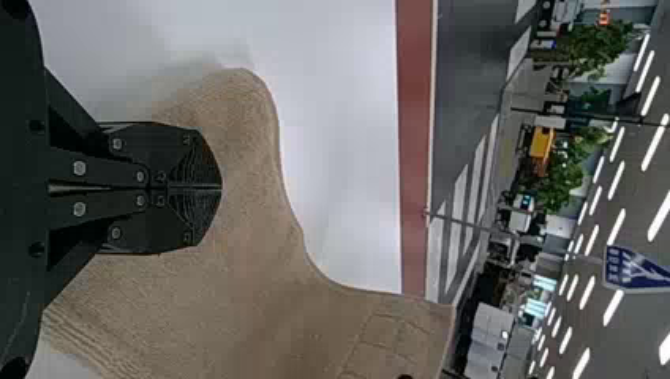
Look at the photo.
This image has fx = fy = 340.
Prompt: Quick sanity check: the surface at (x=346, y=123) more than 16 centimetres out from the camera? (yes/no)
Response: yes

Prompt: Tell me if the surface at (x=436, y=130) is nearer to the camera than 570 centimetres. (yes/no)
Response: yes

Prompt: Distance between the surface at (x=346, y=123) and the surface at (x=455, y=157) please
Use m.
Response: 4.196 metres

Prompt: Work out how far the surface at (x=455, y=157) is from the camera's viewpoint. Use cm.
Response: Looks like 429.2 centimetres.

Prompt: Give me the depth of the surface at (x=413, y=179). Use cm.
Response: 328.0 centimetres from the camera.

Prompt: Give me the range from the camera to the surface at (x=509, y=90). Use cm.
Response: Estimated at 611.5 centimetres.

